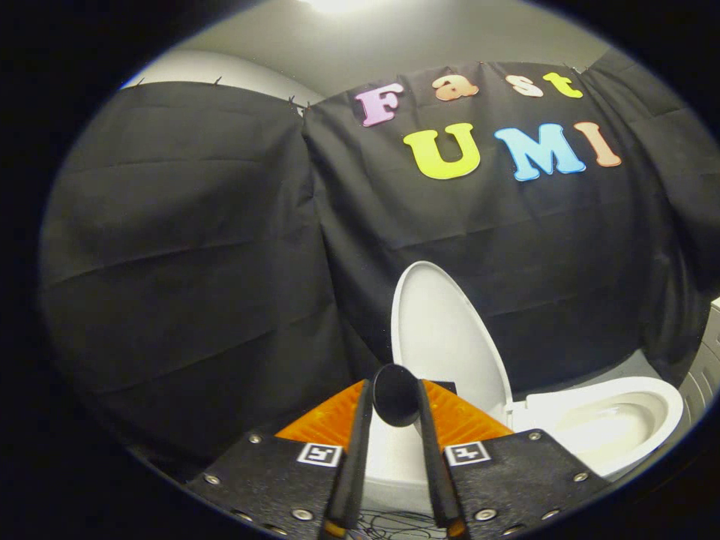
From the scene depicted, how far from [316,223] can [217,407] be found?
0.870m

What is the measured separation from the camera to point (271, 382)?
27.45 inches

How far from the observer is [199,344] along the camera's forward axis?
555 millimetres

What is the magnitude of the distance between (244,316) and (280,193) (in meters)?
0.532

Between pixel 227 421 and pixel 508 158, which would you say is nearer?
pixel 227 421

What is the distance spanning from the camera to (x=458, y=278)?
902mm

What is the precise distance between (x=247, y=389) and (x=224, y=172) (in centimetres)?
80.7

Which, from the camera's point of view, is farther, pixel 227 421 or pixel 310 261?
pixel 310 261

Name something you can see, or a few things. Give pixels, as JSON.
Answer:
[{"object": "dark knob", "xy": [394, 396]}]

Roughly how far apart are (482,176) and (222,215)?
0.949 meters

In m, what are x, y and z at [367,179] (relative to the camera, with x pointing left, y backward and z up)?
(-0.019, -0.957, 0.429)

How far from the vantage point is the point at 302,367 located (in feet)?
2.632

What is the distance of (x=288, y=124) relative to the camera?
0.952 metres

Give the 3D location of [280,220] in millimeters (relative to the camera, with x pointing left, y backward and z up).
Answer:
(301, -868, 212)

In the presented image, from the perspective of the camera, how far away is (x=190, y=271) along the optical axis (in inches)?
22.82

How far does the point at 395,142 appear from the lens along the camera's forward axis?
0.905 meters

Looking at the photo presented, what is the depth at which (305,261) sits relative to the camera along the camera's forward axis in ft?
3.057
